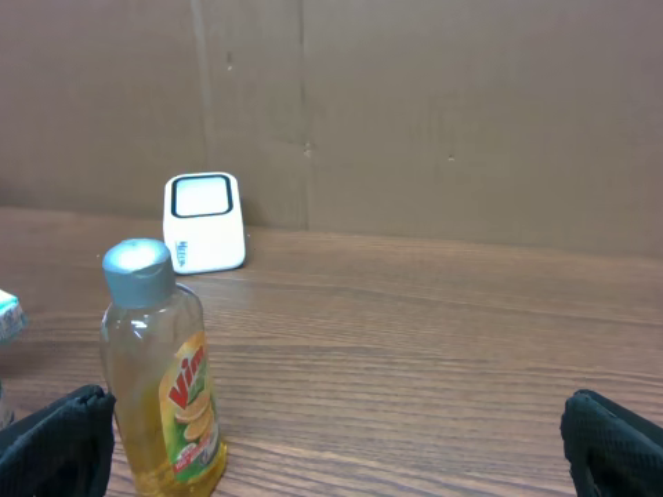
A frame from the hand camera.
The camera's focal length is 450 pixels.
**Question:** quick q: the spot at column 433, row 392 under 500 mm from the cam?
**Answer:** yep

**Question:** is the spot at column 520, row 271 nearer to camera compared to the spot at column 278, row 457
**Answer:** nope

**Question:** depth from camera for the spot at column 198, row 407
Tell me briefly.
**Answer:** 253 mm from the camera.

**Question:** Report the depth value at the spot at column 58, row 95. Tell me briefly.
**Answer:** Estimated at 668 mm.

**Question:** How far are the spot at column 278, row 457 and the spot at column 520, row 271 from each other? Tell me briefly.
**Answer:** Straight line: 372 mm.

